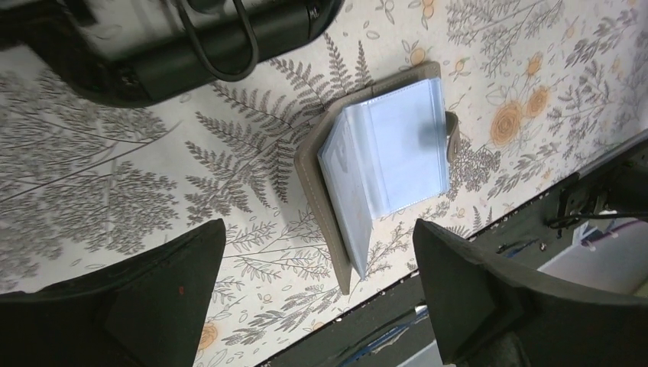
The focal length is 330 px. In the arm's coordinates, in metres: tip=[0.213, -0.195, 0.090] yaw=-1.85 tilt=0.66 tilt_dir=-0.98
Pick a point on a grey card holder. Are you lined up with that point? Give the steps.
Grey card holder: pixel (426, 72)
Going straight down, the gripper lands at: (268, 174)
Error right in the image ≈ 0.117 m
Error up in the image ≈ 0.062 m
Image right, in the arm's axes = (cos(yaw), sin(yaw)) = (cos(-1.85), sin(-1.85)) = (-0.276, -0.961)
Image up, in the arm's axes = (-sin(yaw), cos(yaw)) = (0.961, -0.276)
Move = error right * image right + error up * image up = 0.117 * (-0.276, -0.961) + 0.062 * (0.961, -0.276) = (0.027, -0.130) m
New position = tip + move = (0.213, -0.195) + (0.027, -0.130) = (0.240, -0.325) m
Length of the move = sqrt(0.027^2 + (-0.130)^2) = 0.133 m
Lined up (within 0.02 m)? 0.133 >= 0.02, so no
